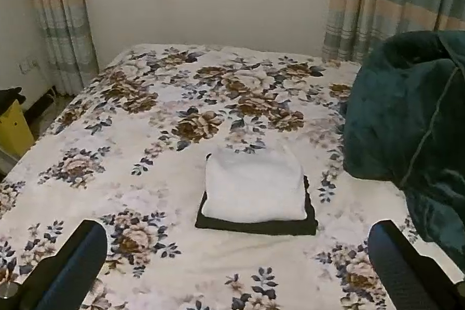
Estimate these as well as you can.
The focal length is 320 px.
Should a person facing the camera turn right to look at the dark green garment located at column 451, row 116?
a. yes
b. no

b. no

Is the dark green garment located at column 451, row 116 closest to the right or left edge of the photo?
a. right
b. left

a. right

